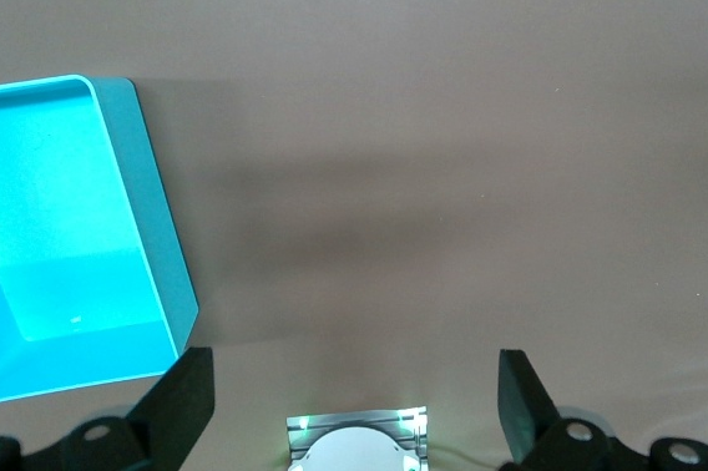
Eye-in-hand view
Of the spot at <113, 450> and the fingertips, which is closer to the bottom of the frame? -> The spot at <113, 450> is closer to the bottom edge than the fingertips.
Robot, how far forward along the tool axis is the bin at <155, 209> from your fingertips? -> The forward offset of the bin at <155, 209> from the gripper's fingertips along the gripper's axis is 14.4 inches.
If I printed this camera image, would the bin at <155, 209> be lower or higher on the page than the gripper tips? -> In the camera image, the bin at <155, 209> appears higher than the gripper tips.
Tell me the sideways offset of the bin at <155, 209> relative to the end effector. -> Relative to the jaws, the side-to-side position of the bin at <155, 209> is 9.8 inches left.
